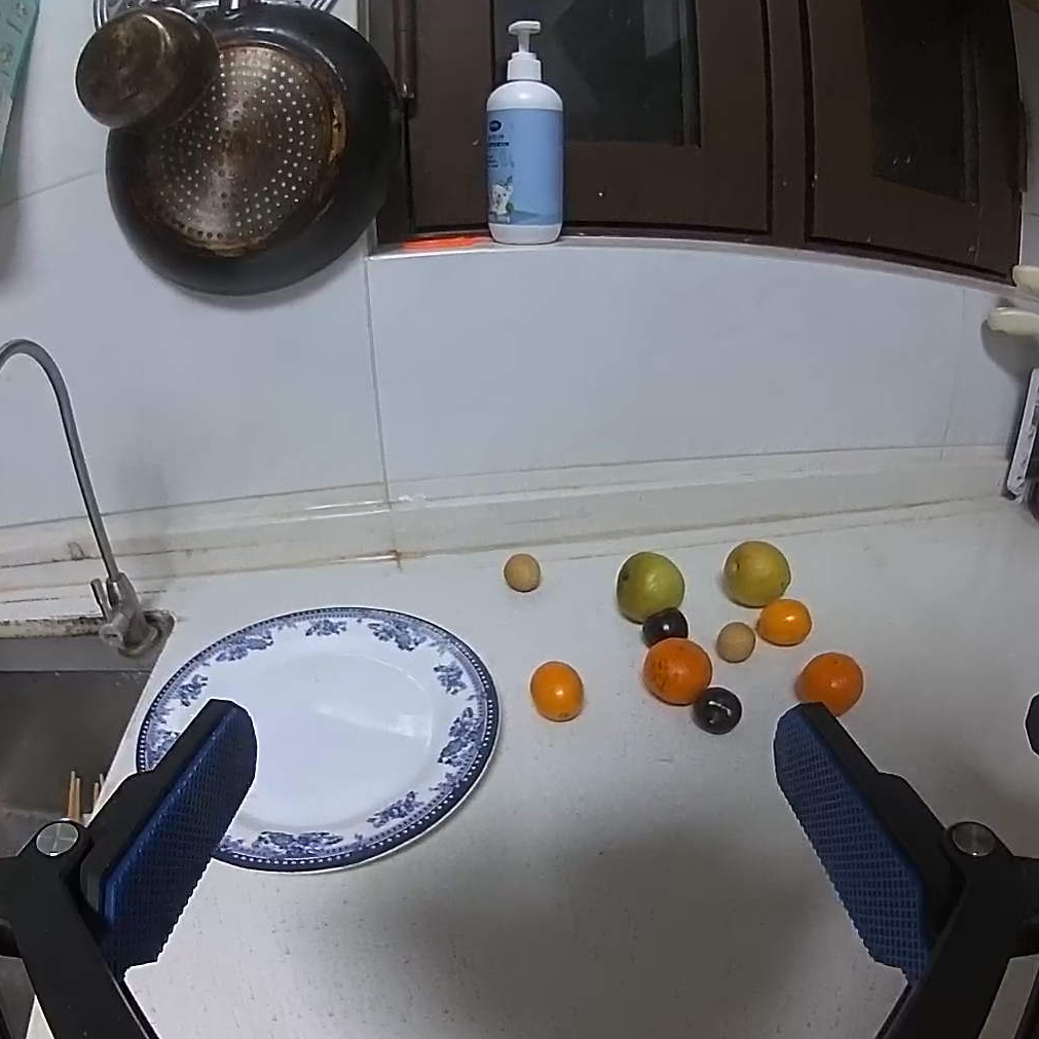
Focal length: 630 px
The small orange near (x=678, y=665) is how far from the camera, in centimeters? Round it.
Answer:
35
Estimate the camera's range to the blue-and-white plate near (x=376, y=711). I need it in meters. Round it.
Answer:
0.36
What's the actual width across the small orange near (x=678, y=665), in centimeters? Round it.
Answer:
4
